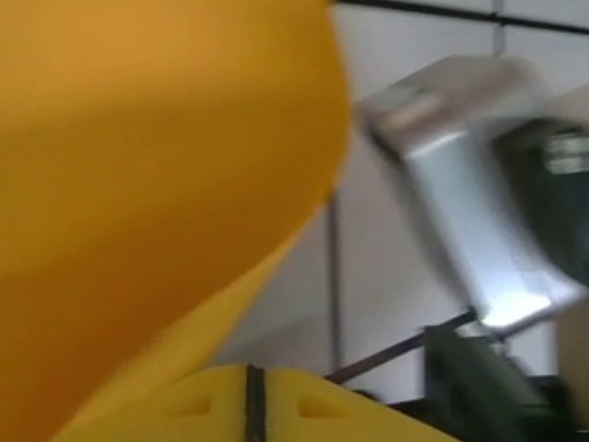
[request] Give me the range from the camera to point (278, 161). Use a full sentence.
[reply] The z-distance from the camera to point (278, 161) is 18.2cm.
[request] As seen in the photo, which lies farther from the camera: point (387, 90) or point (484, 134)? Use a full sentence.
[reply] When point (387, 90) and point (484, 134) are compared by camera distance, the farther is point (387, 90).
[request] Estimate depth: point (282, 186). Use a full sentence.
[reply] The camera is separated from point (282, 186) by 18.4cm.
[request] Estimate, in the real 3D scene, the distance from point (387, 90) to point (109, 44). Use a full sentence.
[reply] distance from point (387, 90) to point (109, 44) is roughly 5.4cm
[request] Please tell me the depth of point (488, 381) as seen from the camera. Use a full sentence.
[reply] From the lens, point (488, 381) is about 15.5cm away.
[request] Distance, point (282, 186) to point (488, 381)? Use a full sentence.
[reply] The straight-line distance between point (282, 186) and point (488, 381) is 6.4cm.
[request] How far does the camera sit from point (157, 372)? Use a full sentence.
[reply] In this image, the depth of point (157, 372) is roughly 15.6cm.
